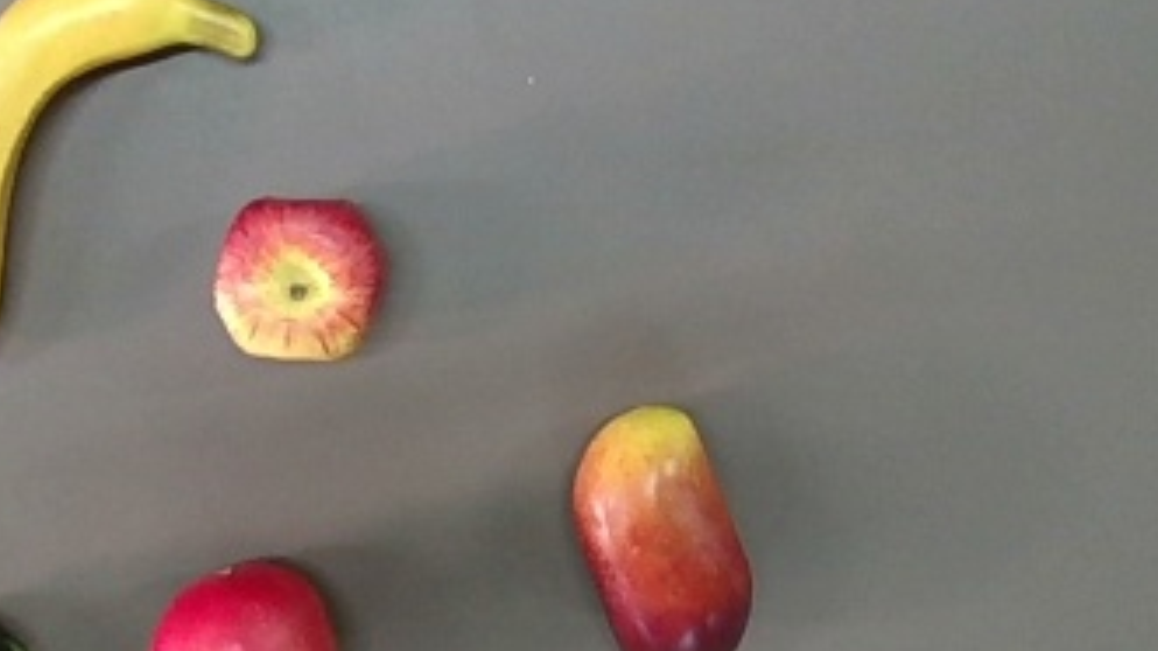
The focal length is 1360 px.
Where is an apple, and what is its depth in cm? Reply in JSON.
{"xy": [302, 260], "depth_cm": 51.1}
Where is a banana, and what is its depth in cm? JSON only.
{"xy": [92, 15], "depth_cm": 51.6}
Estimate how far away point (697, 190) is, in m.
0.56
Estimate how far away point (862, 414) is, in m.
0.59
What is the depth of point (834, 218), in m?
0.57
